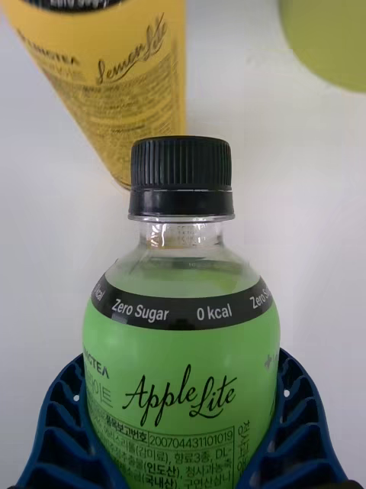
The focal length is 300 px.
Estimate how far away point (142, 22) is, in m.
0.082
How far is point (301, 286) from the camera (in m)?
0.227
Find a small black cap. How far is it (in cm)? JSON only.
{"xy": [173, 176], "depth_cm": 9.1}
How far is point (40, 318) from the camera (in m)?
0.227
